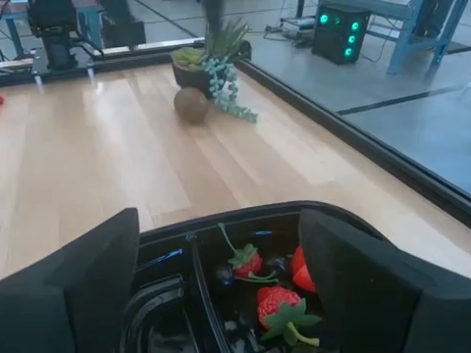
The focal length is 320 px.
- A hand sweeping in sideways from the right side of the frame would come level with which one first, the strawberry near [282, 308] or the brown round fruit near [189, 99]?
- The strawberry.
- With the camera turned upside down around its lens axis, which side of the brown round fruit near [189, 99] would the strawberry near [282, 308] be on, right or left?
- Left.
